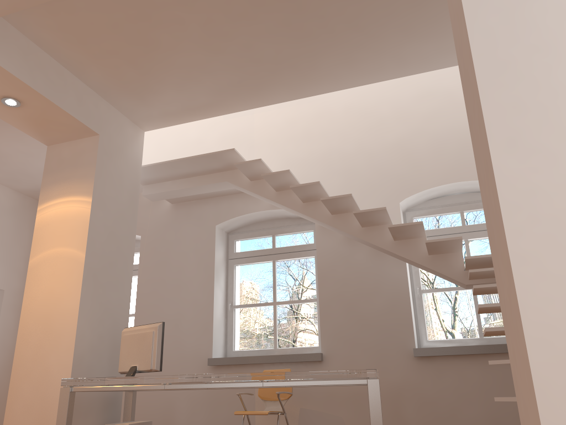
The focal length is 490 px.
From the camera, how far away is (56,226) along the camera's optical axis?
4540 millimetres

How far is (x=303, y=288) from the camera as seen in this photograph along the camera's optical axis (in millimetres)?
7779

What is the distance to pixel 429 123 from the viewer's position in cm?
571

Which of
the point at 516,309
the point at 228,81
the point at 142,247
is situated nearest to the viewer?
the point at 516,309

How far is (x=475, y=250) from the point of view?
711cm

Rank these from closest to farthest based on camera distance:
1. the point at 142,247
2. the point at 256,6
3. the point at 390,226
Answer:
the point at 256,6, the point at 390,226, the point at 142,247

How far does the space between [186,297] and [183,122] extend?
215 cm

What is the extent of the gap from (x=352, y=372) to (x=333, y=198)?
1.81 meters

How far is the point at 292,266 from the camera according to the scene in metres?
7.96

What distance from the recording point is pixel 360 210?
490cm

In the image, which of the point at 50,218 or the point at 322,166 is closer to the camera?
the point at 50,218

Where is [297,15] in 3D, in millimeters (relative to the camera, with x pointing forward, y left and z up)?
(3845, -111, 1546)

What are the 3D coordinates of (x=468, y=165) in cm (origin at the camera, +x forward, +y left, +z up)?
(540, -204, 52)

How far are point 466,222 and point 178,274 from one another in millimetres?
4244

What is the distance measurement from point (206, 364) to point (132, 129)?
2.78 m

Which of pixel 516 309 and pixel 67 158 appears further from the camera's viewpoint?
pixel 67 158

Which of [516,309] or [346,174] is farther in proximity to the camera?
[346,174]

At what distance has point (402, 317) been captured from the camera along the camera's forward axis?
5120 mm

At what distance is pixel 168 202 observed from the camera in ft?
21.6

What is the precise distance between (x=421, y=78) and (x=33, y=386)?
5.18m

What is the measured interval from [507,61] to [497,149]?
286mm

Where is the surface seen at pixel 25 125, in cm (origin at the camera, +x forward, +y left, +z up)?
(454, 239, 80)

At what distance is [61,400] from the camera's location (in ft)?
11.4
